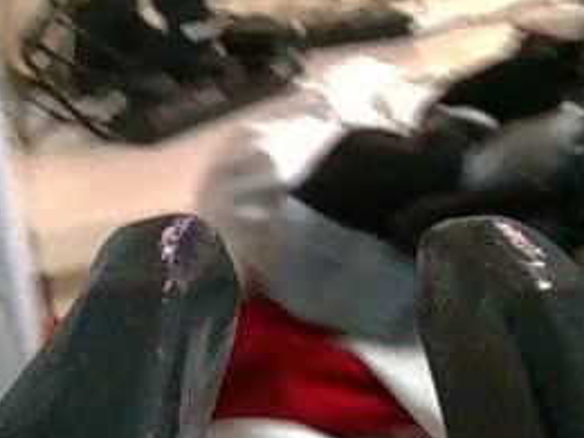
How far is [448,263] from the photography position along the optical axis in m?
0.096

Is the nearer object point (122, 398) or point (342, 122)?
point (122, 398)

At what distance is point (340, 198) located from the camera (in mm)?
345

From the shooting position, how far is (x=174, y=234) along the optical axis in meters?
0.092

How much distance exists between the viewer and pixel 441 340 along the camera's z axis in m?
0.098

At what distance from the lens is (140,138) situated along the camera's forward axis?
2.470 feet

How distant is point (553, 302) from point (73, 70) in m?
0.806

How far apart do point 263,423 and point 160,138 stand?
499 millimetres

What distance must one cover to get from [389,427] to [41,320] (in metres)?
0.165

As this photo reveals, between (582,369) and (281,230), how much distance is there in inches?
11.08

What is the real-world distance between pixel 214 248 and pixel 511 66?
0.283m

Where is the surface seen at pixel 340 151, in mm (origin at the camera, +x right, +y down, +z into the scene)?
(18, -26, 355)

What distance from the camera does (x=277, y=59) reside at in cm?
89.4

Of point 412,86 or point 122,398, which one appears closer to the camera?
point 122,398

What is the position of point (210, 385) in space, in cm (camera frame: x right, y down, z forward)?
(-0.8, 1.6, 9.1)

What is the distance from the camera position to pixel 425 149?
0.336m

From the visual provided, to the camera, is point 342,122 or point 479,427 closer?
point 479,427

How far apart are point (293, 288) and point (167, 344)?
26.8 centimetres

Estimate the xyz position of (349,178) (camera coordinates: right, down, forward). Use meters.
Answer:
(0.021, -0.015, 0.344)

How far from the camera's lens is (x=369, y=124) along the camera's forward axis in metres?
0.367

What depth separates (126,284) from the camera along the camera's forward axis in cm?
8.1
